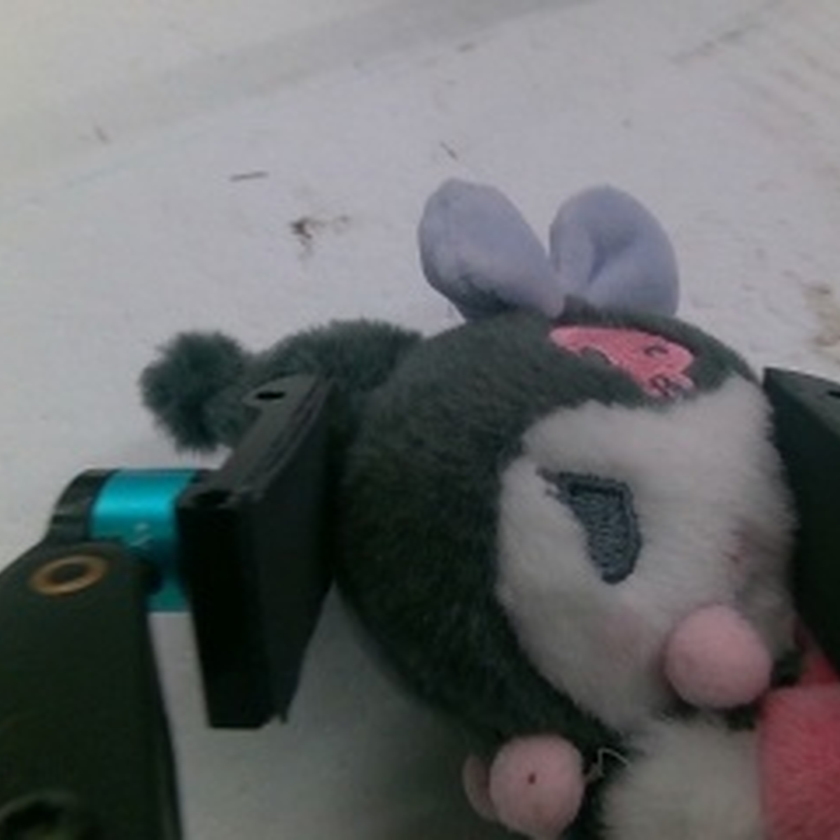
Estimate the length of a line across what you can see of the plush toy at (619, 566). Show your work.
True size ≈ 5.0 cm
Endpoints: (416, 694), (778, 468)
Size in pixels = sqrt((778 - 416)^2 + (694 - 468)^2) = 427 px
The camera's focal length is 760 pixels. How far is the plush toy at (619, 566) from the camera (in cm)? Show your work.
Depth = focal length * true size / size in pixels = 760 * 5.0 / 427 = 8.9 cm
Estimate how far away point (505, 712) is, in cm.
8.2
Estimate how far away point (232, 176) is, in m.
0.174
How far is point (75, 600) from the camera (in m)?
0.064
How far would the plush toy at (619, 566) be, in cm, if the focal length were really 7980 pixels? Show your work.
Depth = focal length * true size / size in pixels = 7980 * 5.0 / 427 = 93.4 cm
